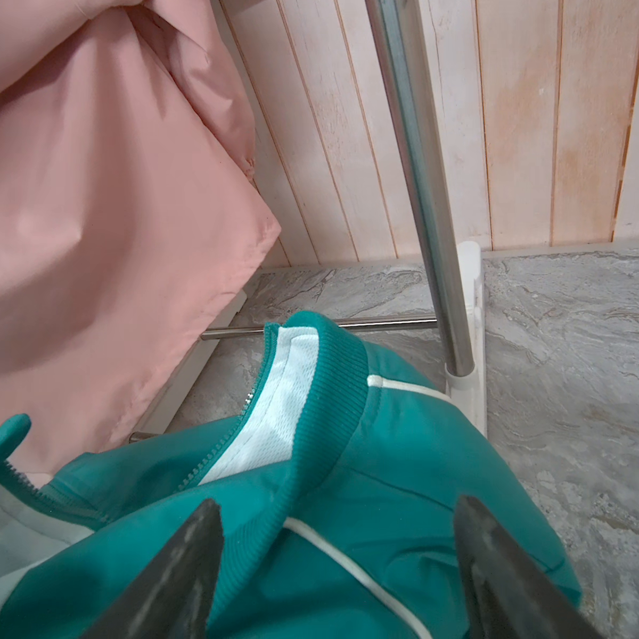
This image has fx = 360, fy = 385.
> If I pad the canvas so the pink jacket at pixel (83, 227) ends up centred, which side needs no padding, right or left?
[1] right
[2] left
[1]
> Which way, left or right, should the view swing so the shot moves off the teal jacket at pixel (343, 464) and onto the pink jacket at pixel (83, 227)?
[1] right
[2] left
[2]
> If the picture were mirrored top-to-bottom, would the pink jacket at pixel (83, 227) then sit nearer the top edge than the teal jacket at pixel (343, 464)?
[1] yes
[2] no
[2]
> If the teal jacket at pixel (343, 464) and the pink jacket at pixel (83, 227) were lined up directly in front of the lens without changing how far each is from it, which would be at least partly hidden, the pink jacket at pixel (83, 227) or the teal jacket at pixel (343, 464)?
[1] the pink jacket
[2] the teal jacket
[1]
> Someone ordered these by distance from the lens, farthest first: the pink jacket at pixel (83, 227), then the teal jacket at pixel (343, 464). Is that correct or wrong?
[1] wrong
[2] correct
[2]
